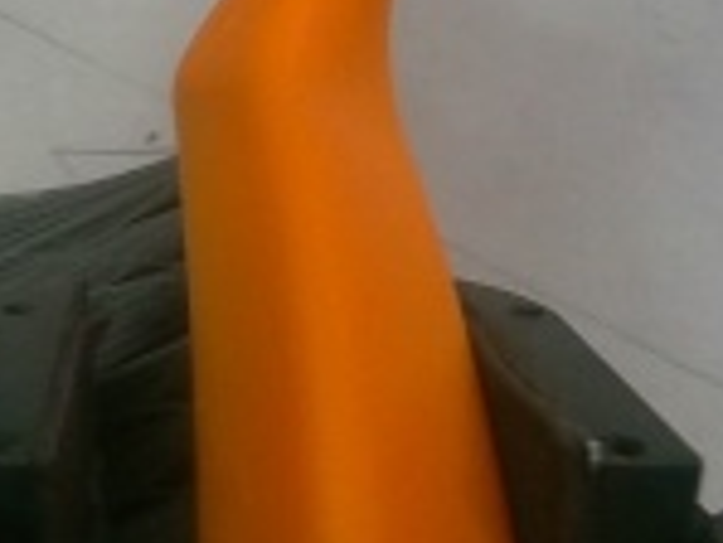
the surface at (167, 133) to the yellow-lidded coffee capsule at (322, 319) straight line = can't see any yellow-lidded coffee capsule
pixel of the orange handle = (342, 458)
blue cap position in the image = not visible
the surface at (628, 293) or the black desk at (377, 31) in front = not in view
